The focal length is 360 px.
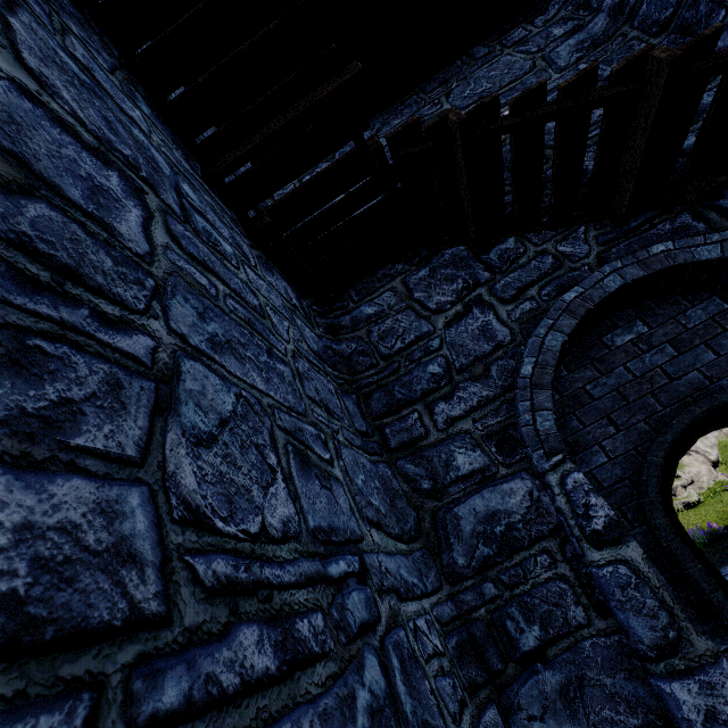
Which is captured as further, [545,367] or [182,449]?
[545,367]

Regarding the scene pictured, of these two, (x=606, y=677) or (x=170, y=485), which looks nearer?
(x=170, y=485)

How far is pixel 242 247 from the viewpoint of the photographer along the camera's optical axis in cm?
347

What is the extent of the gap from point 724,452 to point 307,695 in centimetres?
3099

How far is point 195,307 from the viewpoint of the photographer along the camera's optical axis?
6.34ft

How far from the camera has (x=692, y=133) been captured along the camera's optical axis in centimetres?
417

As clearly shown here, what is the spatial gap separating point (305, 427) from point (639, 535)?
3.18 m

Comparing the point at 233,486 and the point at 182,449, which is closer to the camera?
the point at 182,449

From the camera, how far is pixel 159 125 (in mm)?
3158

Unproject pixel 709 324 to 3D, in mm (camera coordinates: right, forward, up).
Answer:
(3557, 3750, 404)

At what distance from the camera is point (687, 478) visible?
59.4 ft

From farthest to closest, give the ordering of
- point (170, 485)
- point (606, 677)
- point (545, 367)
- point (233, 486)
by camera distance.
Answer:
point (545, 367) → point (606, 677) → point (233, 486) → point (170, 485)

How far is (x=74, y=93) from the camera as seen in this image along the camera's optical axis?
200 centimetres

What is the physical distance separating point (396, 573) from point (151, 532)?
1968 millimetres

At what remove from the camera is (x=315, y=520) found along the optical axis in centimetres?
187

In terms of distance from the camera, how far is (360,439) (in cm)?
357

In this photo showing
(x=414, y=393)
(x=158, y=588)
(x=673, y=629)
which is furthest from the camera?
(x=414, y=393)

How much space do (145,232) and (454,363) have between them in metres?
3.14

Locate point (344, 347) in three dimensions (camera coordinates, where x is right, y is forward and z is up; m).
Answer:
(-0.25, 4.62, 0.21)

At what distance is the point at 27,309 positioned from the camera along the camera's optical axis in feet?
3.35

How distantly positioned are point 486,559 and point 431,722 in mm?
1556

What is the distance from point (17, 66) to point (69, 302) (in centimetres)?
137

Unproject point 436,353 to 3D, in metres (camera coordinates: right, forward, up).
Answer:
(0.84, 4.21, 0.13)
